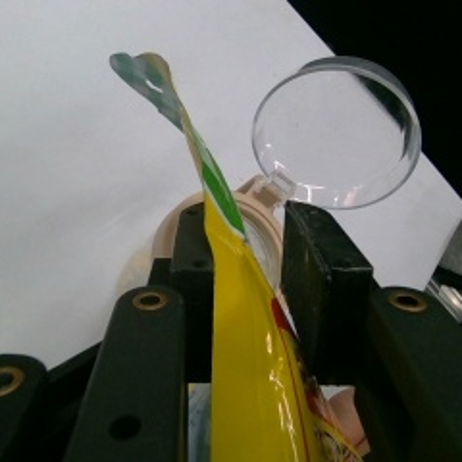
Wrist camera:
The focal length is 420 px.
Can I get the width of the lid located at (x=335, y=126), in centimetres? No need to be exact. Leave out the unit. 8
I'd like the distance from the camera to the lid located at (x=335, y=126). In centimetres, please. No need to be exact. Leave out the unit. 20
